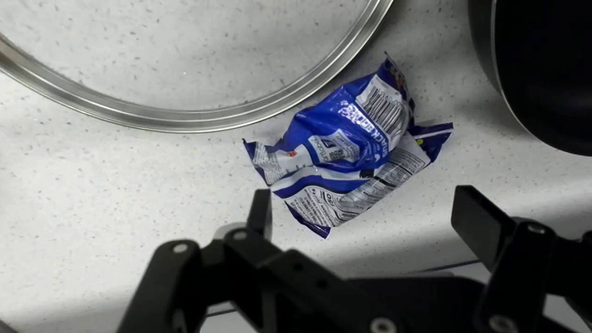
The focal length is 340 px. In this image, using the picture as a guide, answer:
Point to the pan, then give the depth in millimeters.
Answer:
(545,69), 250 millimeters

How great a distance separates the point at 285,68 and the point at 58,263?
0.290 meters

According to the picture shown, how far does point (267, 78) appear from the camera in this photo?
9.43 inches

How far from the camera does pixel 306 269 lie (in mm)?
88

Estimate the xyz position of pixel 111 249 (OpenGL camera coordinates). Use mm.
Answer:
(-180, -83, -323)

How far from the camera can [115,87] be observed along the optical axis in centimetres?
23.0

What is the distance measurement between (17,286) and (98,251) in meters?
0.100

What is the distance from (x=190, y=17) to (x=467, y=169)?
0.267m

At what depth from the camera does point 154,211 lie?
0.987 feet

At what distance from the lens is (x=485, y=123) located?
0.942ft

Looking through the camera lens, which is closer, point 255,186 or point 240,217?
point 255,186

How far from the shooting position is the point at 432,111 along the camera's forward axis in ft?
0.895

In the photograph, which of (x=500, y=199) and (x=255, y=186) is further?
(x=500, y=199)

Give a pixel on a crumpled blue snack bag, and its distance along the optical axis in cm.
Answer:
(344, 134), 24.0 cm

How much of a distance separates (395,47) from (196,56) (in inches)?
5.39

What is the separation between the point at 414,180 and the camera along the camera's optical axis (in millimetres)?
316

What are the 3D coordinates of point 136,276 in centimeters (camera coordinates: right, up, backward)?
(-16.9, -11.8, -35.0)

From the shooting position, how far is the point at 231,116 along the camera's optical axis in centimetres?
24.7

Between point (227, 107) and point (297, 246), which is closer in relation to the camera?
point (227, 107)
